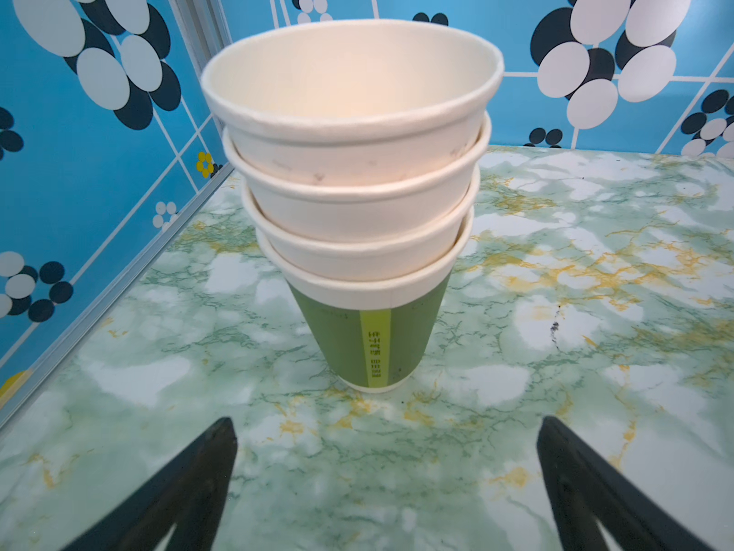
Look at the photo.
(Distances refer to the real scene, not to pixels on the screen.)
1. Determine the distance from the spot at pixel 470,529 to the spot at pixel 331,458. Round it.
3 inches.
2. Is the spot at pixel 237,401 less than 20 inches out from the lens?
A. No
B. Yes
B
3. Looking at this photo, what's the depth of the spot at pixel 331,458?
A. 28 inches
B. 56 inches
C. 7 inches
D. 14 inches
C
